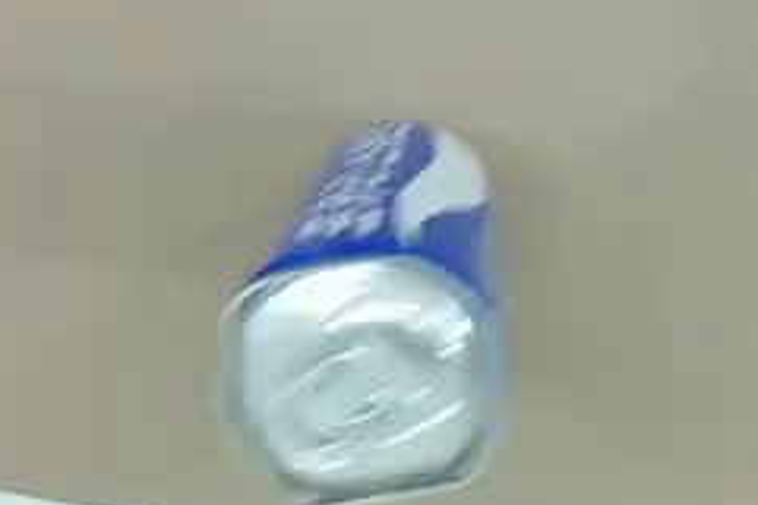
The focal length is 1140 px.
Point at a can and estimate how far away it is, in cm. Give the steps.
Position in the image: (364, 351)
Endpoints: (228, 312), (500, 312)
Size in the image = 500 - 228 = 272 px
True size ≈ 4.9 cm
Depth = focal length × true size / size in the image = 1140 × 4.9 / 272 = 20.5 cm
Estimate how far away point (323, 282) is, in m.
0.198
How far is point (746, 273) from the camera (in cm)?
31.7
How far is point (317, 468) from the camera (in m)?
0.209
